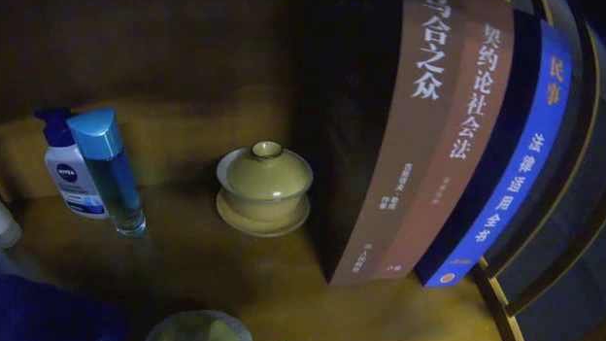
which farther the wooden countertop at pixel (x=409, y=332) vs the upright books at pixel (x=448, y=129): wooden countertop
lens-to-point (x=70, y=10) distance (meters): 0.191
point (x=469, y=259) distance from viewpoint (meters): 0.234
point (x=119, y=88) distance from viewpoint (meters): 0.253
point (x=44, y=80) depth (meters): 0.217
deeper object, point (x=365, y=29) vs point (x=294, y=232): point (x=294, y=232)
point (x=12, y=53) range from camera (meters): 0.187
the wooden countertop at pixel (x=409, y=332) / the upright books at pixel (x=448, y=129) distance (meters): 0.175
